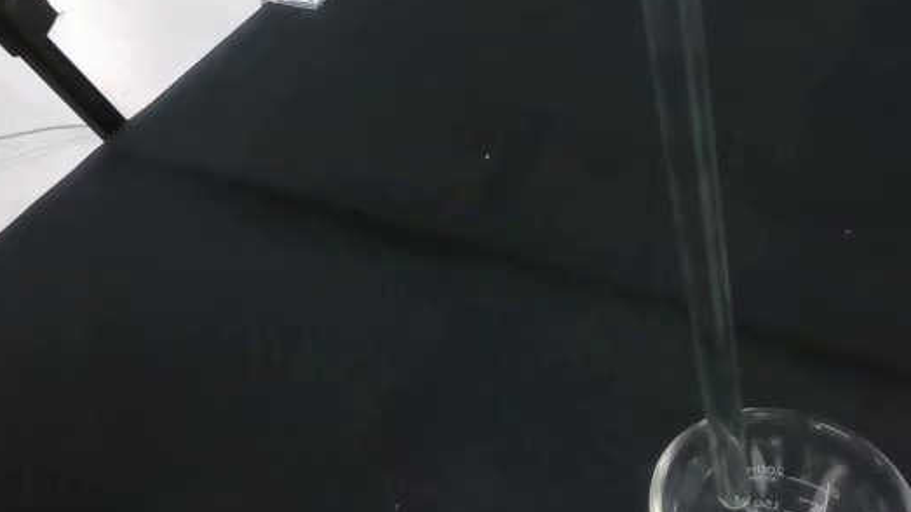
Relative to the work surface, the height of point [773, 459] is 8 centimetres.
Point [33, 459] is 0 centimetres above the work surface.
